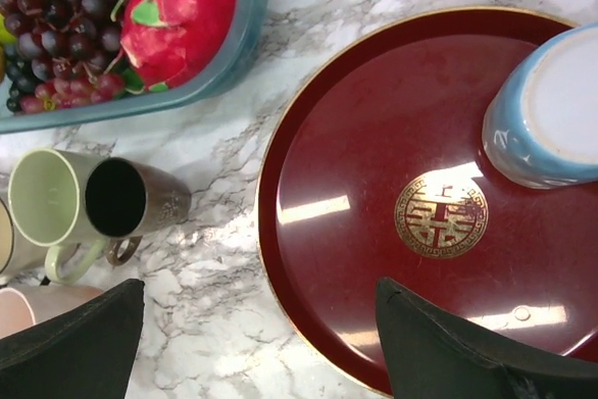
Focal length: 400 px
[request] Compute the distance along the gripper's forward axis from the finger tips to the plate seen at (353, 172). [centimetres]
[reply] 18.0
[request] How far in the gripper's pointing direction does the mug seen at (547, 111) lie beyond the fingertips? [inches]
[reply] 4.3
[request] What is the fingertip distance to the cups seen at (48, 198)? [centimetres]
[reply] 33.7
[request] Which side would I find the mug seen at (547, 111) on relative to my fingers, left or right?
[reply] right
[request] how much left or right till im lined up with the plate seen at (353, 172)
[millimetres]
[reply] 75 right
